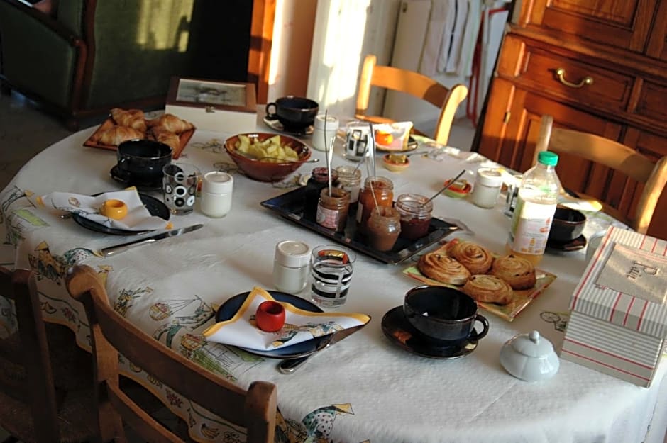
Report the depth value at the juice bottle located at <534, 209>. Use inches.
Roughly 85.7 in.

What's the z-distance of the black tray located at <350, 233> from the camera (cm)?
That's 226.3 cm.

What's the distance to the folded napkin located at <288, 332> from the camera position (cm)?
Depth: 191.0 cm.

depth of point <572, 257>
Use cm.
It's about 229.8 cm away.

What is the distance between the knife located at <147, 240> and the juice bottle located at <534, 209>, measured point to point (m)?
About 0.686 m.

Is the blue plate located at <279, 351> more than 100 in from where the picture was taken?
no

